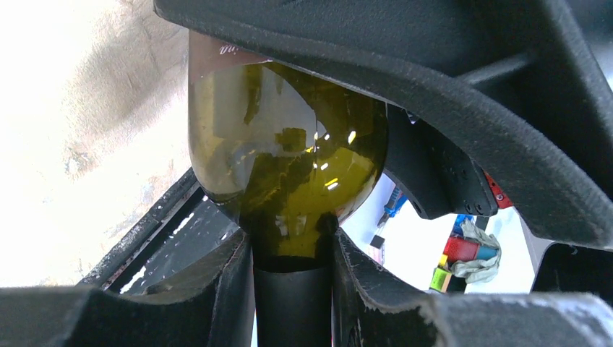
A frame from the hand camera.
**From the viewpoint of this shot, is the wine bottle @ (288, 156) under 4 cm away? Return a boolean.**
false

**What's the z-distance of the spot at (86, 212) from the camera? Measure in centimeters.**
16.1 cm

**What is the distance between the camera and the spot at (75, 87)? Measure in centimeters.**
13.8 cm

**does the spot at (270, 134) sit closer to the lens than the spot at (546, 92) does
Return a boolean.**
false

